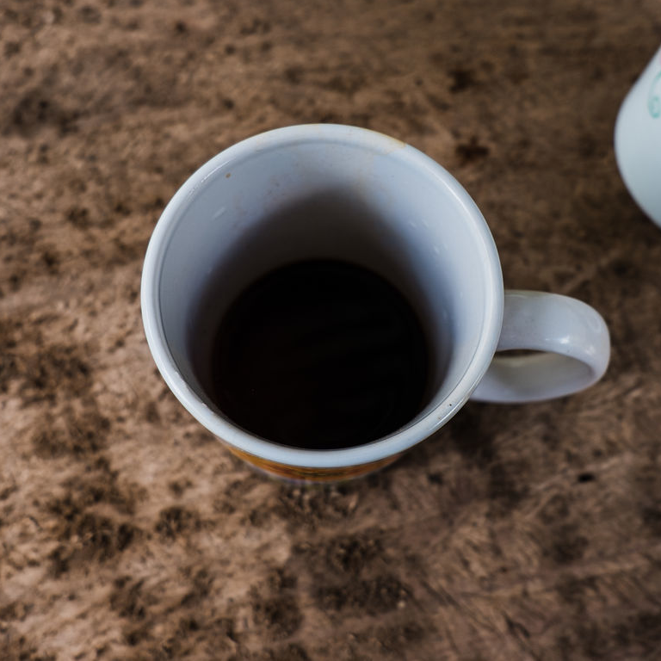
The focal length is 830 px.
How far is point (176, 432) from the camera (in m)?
0.256
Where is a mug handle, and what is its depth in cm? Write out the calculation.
Pixel: (553, 346)
Edges: (472, 397), (601, 315)
Size in pixels = sqrt((601 - 472)**2 + (397 - 315)**2) = 153 px
Actual size ~ 3.7 cm
Depth = focal length * actual size / size in pixels = 830 * 3.7 / 153 = 20.1 cm
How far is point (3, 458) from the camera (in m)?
0.252
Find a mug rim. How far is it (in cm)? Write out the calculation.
Pixel: (357, 451)
Edges: (143, 265), (499, 331)
Size in pixels = sqrt((499 - 143)**2 + (331 - 265)**2) = 362 px
Actual size ~ 7.9 cm
Depth = focal length * actual size / size in pixels = 830 * 7.9 / 362 = 18.1 cm
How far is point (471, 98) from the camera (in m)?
0.291
